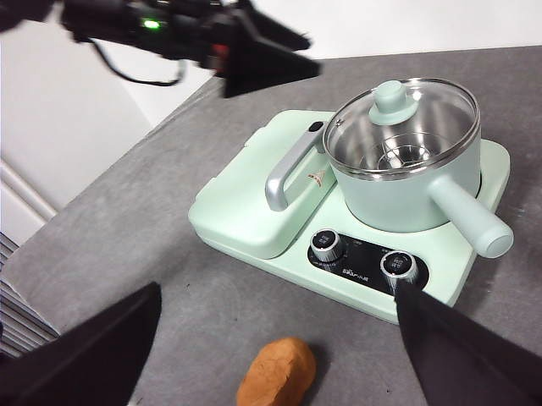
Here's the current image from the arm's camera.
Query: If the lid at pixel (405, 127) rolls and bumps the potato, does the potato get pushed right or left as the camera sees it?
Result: left
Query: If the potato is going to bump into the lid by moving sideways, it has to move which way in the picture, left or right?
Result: right
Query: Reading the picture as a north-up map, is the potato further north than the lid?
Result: no
